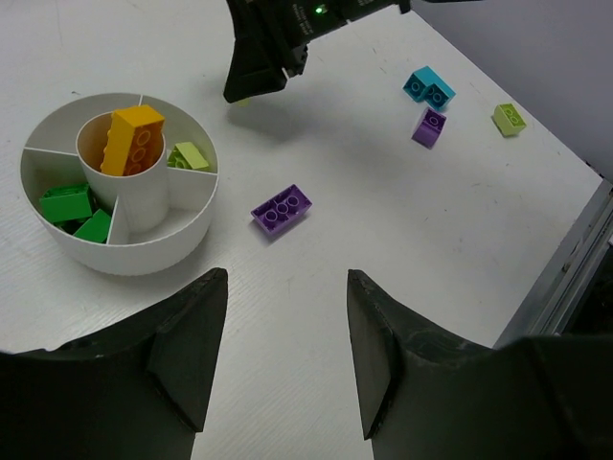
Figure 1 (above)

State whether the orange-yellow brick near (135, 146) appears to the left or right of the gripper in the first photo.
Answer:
Left.
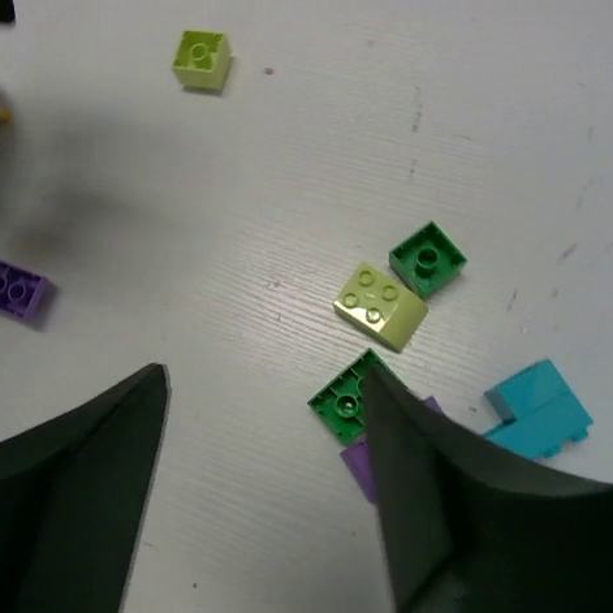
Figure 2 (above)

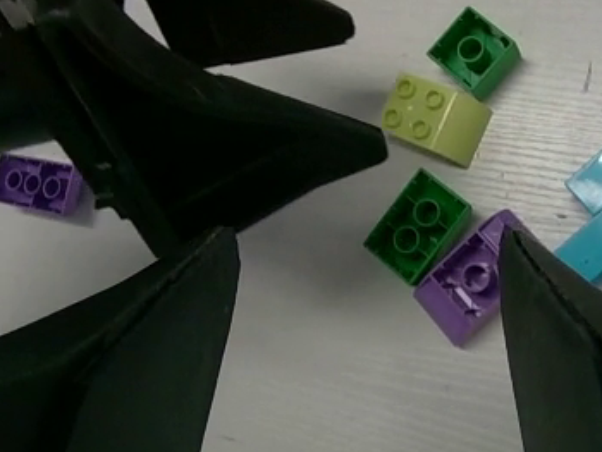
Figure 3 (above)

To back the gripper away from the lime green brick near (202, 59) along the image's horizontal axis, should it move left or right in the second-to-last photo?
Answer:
Right.
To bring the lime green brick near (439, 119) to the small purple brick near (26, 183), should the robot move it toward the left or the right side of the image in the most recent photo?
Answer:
Left.
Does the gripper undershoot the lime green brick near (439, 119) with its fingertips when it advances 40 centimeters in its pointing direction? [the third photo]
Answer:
Nope.
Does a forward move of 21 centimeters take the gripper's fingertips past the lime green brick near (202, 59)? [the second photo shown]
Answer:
Nope.
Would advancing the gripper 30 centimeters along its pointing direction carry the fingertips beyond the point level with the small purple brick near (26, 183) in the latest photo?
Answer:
Yep.
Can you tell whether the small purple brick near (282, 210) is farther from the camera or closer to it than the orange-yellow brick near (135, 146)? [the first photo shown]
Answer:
Farther.
